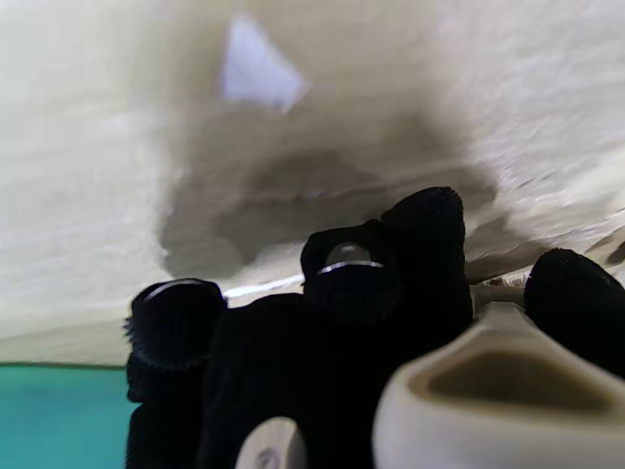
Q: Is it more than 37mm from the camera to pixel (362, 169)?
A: yep
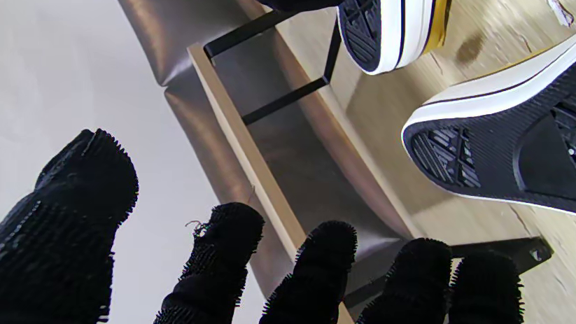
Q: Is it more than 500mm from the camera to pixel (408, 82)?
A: nope
